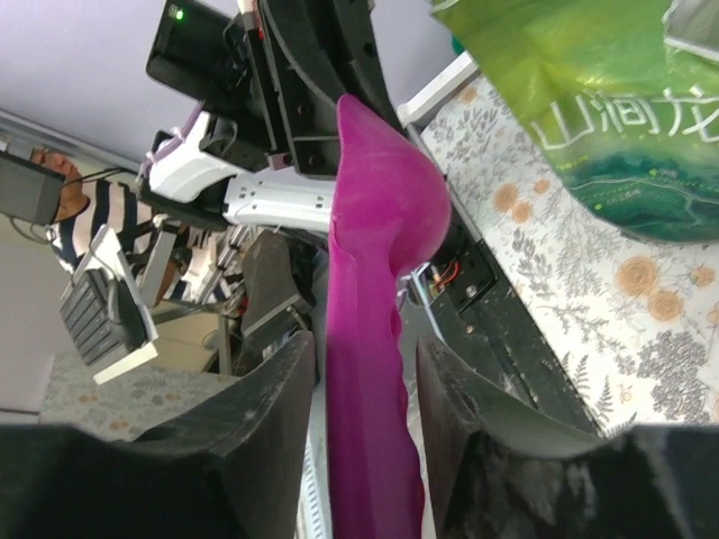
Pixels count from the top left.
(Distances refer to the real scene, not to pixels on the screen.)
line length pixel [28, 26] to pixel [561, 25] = 71 cm
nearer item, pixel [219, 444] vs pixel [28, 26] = pixel [219, 444]
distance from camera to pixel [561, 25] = 30 cm
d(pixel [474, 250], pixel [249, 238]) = 88 cm
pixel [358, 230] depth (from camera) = 17 cm
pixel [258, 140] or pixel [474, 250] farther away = pixel [474, 250]
